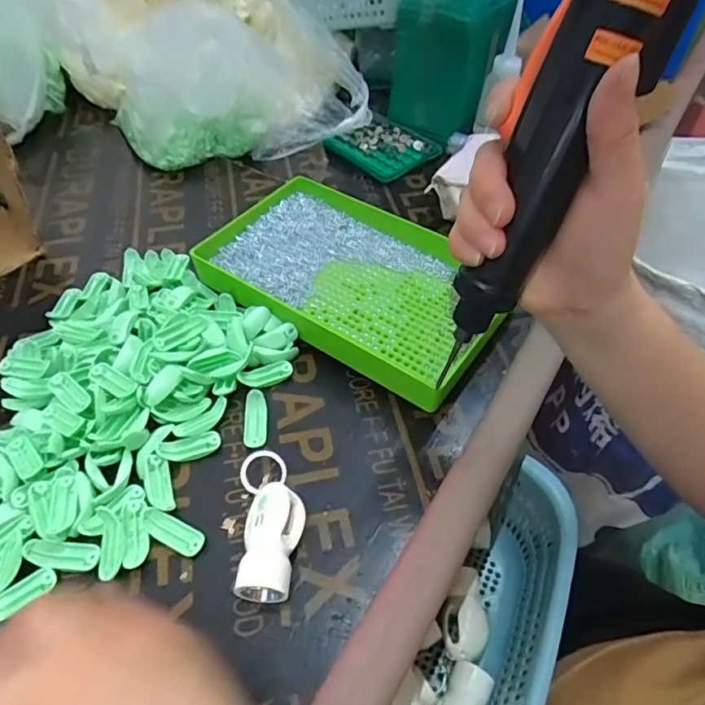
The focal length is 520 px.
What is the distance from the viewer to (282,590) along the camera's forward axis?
0.938 feet

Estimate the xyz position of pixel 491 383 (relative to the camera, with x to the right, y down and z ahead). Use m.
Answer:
(0.106, 0.024, 0.402)

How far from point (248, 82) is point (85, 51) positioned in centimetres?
15.5

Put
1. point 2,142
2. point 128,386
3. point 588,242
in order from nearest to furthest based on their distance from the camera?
point 588,242 < point 128,386 < point 2,142

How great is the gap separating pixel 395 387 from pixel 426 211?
0.240m

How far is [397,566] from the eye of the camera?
0.304 m

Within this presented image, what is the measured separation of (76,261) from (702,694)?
1.902ft

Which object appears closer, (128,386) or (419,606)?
(419,606)

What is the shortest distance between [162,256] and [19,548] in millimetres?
265

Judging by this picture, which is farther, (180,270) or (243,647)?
(180,270)

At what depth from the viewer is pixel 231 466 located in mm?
358

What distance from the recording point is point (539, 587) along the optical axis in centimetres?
40.2

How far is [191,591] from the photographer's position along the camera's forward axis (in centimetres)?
30.5

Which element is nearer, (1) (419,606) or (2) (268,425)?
(1) (419,606)

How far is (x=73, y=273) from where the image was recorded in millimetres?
484

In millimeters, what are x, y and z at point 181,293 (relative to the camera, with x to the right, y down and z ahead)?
(-141, -49, 432)

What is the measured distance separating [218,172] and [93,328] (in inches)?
9.93

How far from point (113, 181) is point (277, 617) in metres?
0.487

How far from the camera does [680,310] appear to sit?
0.503 m

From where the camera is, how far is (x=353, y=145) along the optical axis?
60.1 centimetres

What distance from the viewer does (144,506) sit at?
1.072 feet

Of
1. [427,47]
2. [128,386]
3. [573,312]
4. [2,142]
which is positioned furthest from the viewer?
[427,47]

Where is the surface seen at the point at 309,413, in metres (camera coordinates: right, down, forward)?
(-0.031, 0.044, 0.385)
